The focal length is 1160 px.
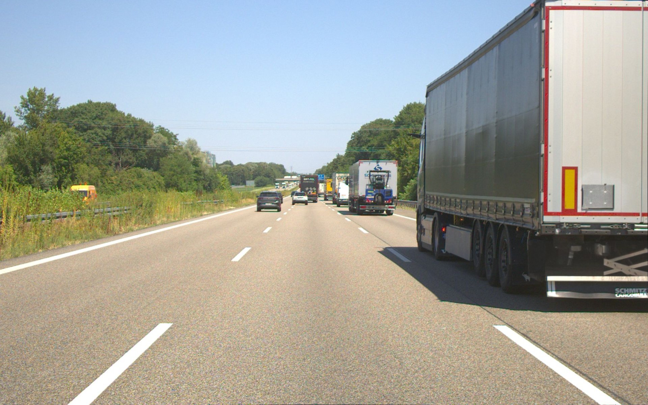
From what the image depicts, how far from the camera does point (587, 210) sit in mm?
13499

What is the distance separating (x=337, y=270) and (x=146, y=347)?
11.6 m

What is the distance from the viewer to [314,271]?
22.1 m

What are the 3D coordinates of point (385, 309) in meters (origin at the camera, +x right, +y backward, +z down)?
(0.84, -15.30, 1.46)

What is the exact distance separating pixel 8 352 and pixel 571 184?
637 cm

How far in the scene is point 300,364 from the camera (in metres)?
10.4

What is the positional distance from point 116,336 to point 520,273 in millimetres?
7035

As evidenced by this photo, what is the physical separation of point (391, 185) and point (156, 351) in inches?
2483

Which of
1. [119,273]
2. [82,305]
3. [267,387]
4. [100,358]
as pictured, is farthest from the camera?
[119,273]

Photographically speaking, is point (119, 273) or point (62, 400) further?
point (119, 273)

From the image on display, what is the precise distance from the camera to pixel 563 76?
13.3 metres

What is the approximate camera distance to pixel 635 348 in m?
11.7

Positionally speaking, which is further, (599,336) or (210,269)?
(210,269)

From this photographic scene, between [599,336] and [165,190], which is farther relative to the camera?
[165,190]

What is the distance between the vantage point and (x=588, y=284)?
44.1ft

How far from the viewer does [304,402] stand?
8.56 m

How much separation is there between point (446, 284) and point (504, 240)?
1.74 m

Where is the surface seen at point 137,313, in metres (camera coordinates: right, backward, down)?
(-2.33, -14.63, 1.44)

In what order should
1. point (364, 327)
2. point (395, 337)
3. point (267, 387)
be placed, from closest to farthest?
point (267, 387) → point (395, 337) → point (364, 327)

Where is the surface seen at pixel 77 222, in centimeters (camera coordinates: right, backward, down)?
(-787, -3715, 78)

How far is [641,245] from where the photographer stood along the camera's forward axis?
49.2ft

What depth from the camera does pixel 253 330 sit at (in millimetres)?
12940

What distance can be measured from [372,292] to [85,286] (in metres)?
4.61
